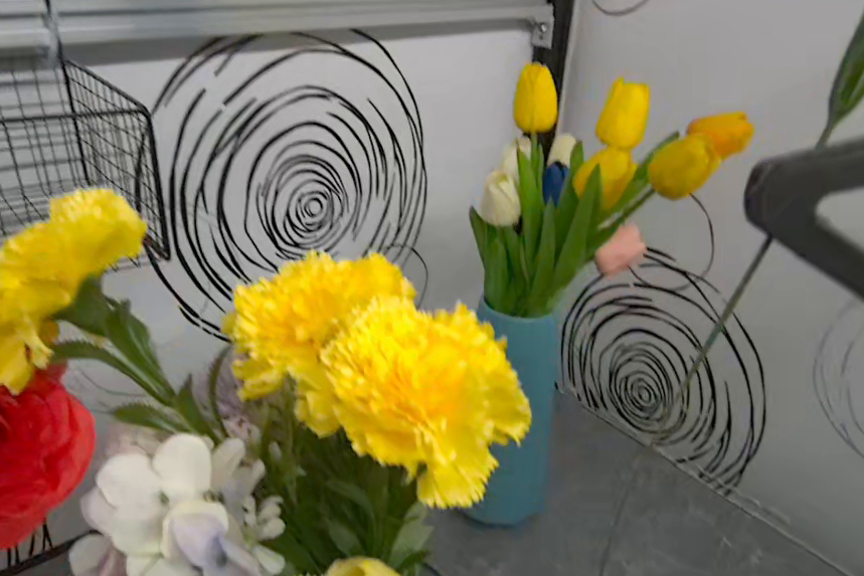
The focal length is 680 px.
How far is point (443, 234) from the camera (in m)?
0.836
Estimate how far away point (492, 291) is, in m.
0.585
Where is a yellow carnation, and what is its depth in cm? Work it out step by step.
Pixel: (427, 399)
Edges: (344, 329), (495, 442)
Apparent span = √((495 − 344)² + (442 − 329)²) = 189 px
Actual span ≈ 6.0 cm
Depth = focal length × actual span / apparent span = 680 × 6.0 / 189 = 21.6 cm
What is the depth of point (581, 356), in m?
0.923
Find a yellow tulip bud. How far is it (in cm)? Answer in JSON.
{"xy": [535, 102], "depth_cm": 50.2}
